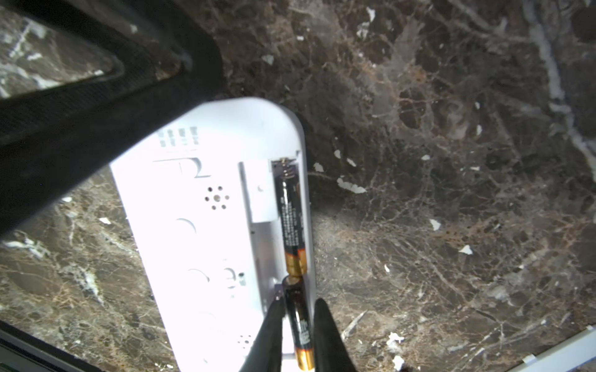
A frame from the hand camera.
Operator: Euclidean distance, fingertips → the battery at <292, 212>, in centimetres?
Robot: 4.4
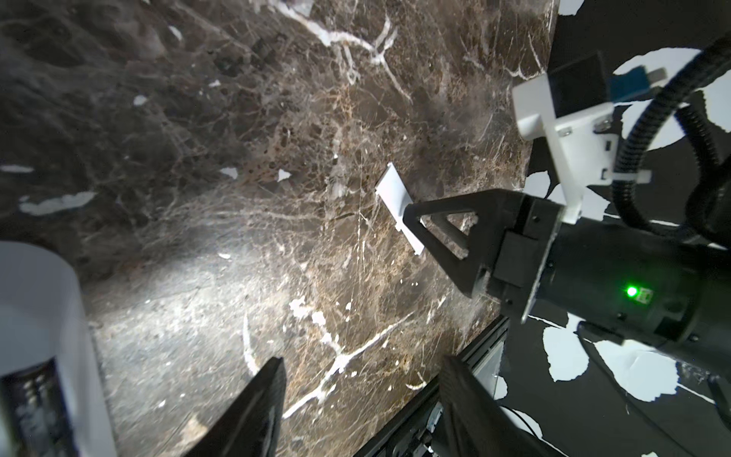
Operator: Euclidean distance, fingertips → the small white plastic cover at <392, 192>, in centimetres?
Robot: 14.1
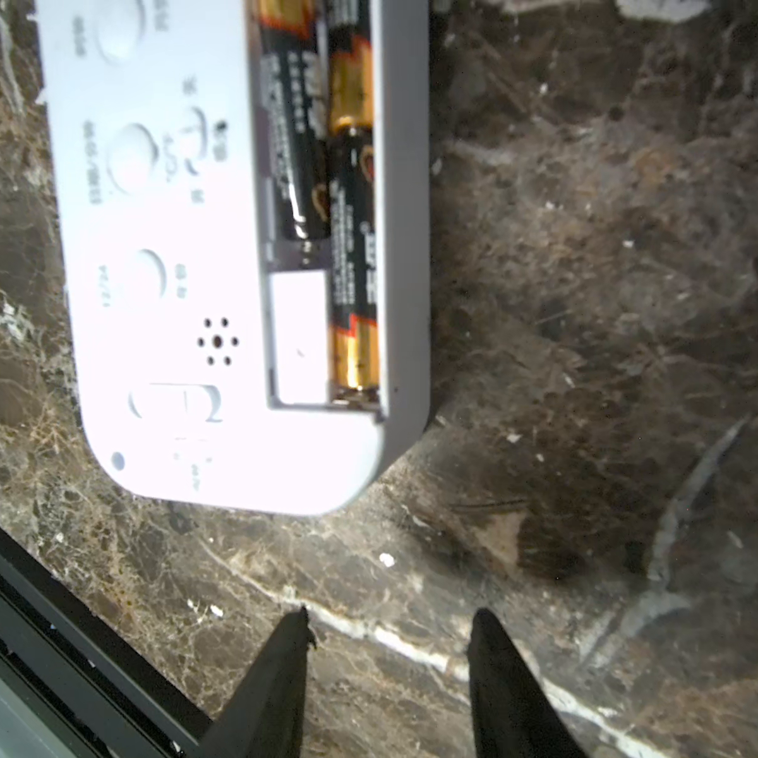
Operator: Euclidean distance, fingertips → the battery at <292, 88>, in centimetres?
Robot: 10.3
